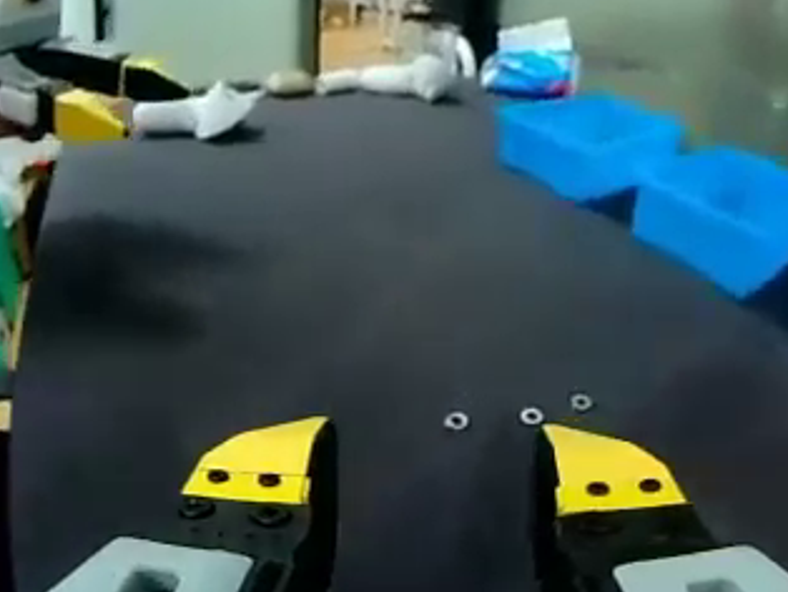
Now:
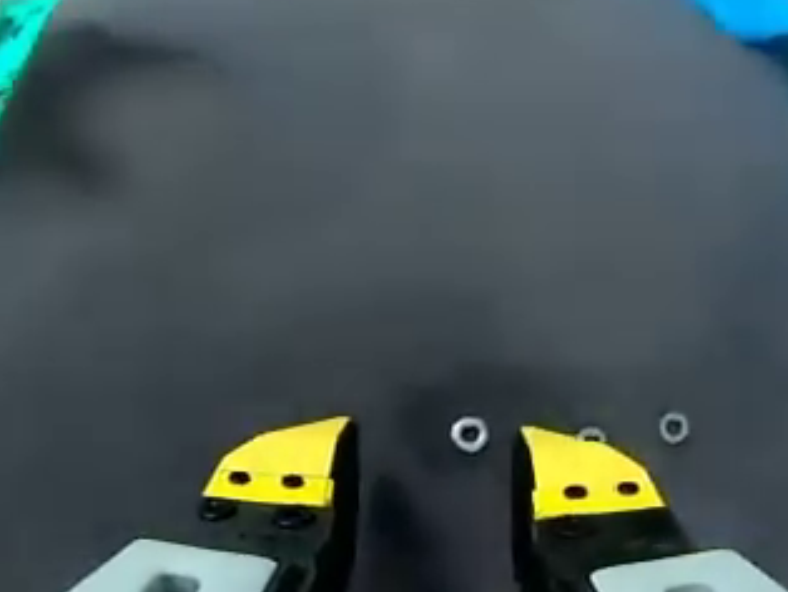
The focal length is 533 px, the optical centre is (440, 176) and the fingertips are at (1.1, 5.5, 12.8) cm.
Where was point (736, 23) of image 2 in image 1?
[572, 192]
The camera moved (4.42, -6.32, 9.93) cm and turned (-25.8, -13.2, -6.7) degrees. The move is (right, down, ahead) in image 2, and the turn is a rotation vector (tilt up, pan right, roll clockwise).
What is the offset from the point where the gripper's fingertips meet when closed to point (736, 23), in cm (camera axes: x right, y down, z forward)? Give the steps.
Match in image 1: (572, 192)
Lens distortion: too large to triangulate
Depth ≈ 26.5 cm
Right of the camera ≈ 17.1 cm
Down from the camera ≈ -8.9 cm
From the fingertips = (right, down, depth) − fingertips = (17.1, -8.9, 26.5) − (1.1, 5.5, 12.8) = (16.0, -14.4, 13.7) cm
Between the fingers? no
